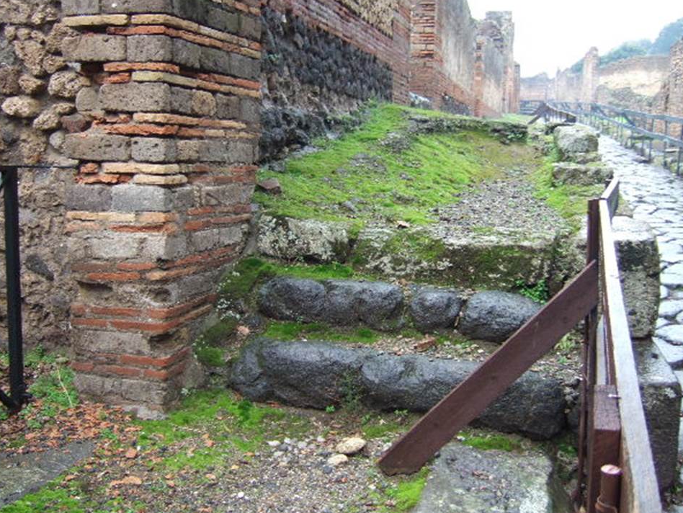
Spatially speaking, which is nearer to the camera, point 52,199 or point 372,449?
point 372,449

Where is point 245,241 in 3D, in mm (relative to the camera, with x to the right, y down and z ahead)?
(-620, -95, 4248)

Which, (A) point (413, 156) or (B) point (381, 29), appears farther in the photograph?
(B) point (381, 29)

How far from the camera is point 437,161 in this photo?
25.5ft

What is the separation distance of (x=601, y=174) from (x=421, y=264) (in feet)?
11.1

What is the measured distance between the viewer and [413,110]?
9.30m

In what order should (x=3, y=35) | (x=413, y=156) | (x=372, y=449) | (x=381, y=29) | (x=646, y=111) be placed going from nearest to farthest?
(x=372, y=449)
(x=3, y=35)
(x=413, y=156)
(x=381, y=29)
(x=646, y=111)

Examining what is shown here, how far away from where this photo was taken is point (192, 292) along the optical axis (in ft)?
12.4

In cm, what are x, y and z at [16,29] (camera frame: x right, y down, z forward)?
(-186, -130, 379)

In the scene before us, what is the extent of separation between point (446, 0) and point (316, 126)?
764 cm

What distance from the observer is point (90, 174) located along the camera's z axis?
3.55m

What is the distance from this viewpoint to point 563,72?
45041 mm

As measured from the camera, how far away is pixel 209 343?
12.6 feet

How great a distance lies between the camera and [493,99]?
908 inches

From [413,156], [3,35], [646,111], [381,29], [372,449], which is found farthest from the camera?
[646,111]

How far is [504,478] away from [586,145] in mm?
6171

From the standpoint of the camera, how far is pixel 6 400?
11.2 feet

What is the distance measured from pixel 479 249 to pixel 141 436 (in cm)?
217

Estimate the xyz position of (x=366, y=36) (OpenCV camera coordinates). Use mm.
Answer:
(313, -2770, 8290)

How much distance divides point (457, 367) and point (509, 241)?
1011 millimetres

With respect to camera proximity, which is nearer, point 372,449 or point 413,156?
point 372,449

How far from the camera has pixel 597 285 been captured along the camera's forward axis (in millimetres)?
2421

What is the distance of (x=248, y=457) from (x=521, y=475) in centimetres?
129
